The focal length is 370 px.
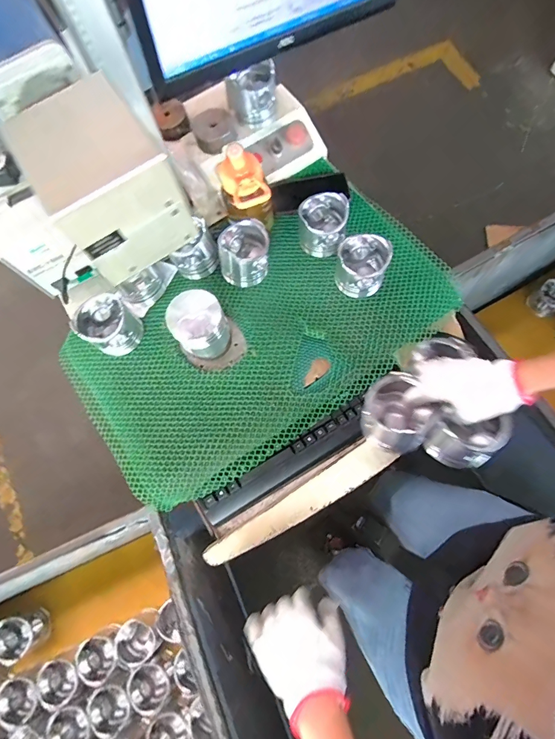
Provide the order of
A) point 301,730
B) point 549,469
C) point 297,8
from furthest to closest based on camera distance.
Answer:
point 549,469, point 297,8, point 301,730

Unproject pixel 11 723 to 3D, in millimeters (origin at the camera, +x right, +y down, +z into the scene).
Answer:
(-562, 749, 780)

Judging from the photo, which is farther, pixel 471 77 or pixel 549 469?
pixel 471 77

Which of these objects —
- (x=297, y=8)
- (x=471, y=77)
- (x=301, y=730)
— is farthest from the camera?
(x=471, y=77)

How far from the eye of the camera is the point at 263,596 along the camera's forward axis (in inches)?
46.46

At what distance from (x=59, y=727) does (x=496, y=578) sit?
99.1 cm

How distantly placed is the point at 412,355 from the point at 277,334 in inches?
9.34

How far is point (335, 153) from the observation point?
2044 millimetres

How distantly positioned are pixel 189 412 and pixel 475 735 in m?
0.526

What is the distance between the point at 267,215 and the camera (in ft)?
2.354

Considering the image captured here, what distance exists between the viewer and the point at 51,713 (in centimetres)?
77.2

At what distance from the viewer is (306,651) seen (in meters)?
0.425

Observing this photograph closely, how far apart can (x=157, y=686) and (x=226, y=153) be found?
1079 mm

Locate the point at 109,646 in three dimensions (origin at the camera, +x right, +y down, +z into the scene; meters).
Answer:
(-0.383, 0.632, 0.841)

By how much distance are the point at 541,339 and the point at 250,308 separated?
1141mm

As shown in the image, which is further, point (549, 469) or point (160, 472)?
point (549, 469)

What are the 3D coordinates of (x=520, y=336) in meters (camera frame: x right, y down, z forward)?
(0.868, -0.117, 1.316)

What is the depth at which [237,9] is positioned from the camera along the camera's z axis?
533mm

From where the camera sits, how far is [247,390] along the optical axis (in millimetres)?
651

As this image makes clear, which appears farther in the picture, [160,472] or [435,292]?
[435,292]

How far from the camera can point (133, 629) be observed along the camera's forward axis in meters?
0.826

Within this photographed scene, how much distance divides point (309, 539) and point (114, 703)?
2.130 ft

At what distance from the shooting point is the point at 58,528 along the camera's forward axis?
140.1cm
